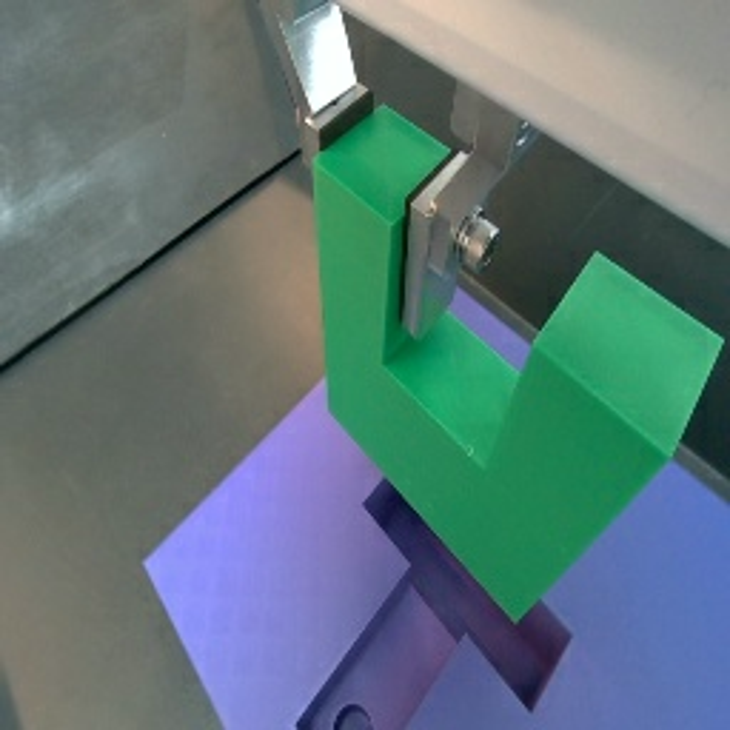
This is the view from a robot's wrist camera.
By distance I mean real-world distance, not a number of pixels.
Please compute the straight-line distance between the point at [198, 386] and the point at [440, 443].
250 mm
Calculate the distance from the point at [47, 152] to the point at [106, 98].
64 mm
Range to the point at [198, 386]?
347 mm
